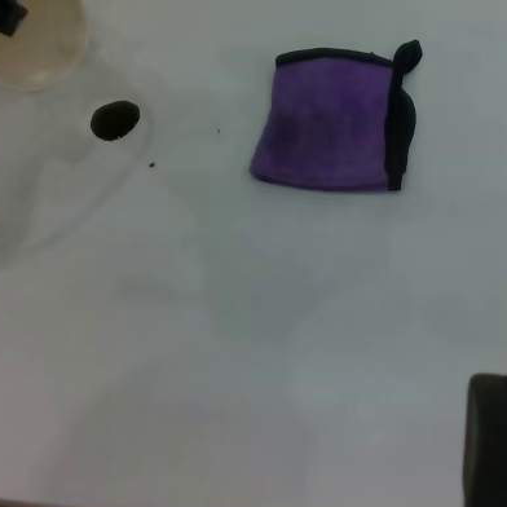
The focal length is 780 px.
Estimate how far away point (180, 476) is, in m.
0.47
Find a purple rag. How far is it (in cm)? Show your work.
Pixel: (338, 135)
Edge pixels: (272, 105), (413, 120)
Apparent size = √((413 - 272)² + (120 - 105)²) = 142 px
Actual size ≈ 10.8 cm
Depth = focal length · actual size / apparent size = 780 · 10.8 / 142 = 59.3 cm
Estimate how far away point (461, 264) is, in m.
0.53
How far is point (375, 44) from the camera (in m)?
0.62
